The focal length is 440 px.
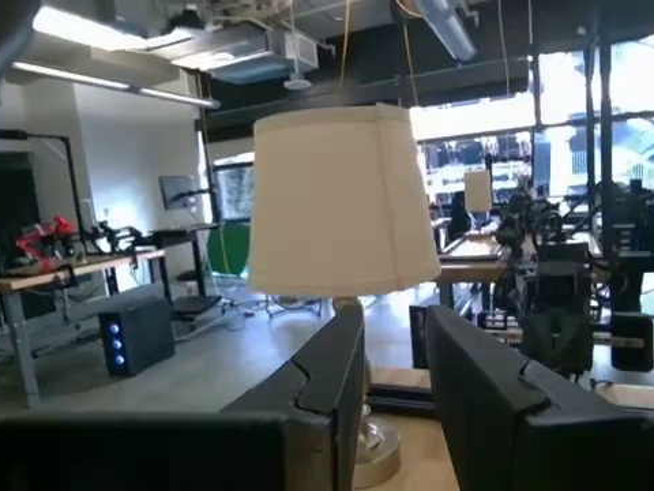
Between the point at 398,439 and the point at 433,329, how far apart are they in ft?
1.96

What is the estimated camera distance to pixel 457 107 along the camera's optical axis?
4.42m

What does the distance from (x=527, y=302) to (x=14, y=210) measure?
189.36 inches

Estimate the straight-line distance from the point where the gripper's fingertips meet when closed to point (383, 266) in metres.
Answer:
0.37

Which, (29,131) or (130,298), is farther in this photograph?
(29,131)

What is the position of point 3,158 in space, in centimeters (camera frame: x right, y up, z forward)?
(-292.3, 78.4, 417.7)

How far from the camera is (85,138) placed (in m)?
4.48

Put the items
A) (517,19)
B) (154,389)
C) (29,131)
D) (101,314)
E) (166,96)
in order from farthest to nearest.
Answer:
(166,96), (29,131), (517,19), (101,314), (154,389)

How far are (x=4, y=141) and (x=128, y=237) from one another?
151.6 centimetres

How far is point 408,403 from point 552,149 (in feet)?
13.19

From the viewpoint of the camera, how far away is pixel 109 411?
284.7 cm

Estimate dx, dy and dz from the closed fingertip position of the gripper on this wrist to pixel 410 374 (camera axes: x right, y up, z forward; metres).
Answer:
(0.153, -0.240, 0.772)

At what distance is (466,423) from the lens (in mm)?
77

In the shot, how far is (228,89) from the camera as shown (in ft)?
18.39

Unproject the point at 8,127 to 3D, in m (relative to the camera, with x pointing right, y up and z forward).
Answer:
(-3.021, 1.123, 4.391)

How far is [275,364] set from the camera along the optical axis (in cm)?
332.0

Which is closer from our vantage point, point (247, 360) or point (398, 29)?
point (247, 360)

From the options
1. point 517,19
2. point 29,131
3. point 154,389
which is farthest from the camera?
point 29,131

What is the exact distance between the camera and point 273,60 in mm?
4822

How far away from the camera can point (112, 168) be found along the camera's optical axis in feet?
15.32

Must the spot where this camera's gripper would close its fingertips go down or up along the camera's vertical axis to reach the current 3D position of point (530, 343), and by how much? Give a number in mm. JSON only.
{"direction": "down", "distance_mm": 91}

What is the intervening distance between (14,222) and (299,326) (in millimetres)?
2752

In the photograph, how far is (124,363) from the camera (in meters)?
3.38

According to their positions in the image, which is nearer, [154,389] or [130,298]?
[154,389]

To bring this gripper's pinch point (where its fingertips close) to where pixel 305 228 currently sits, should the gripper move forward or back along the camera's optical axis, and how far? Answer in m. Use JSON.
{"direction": "forward", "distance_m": 0.391}

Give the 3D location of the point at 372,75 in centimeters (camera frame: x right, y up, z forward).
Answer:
(51.7, 189.3, 490.9)

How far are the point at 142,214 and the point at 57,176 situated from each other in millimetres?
845
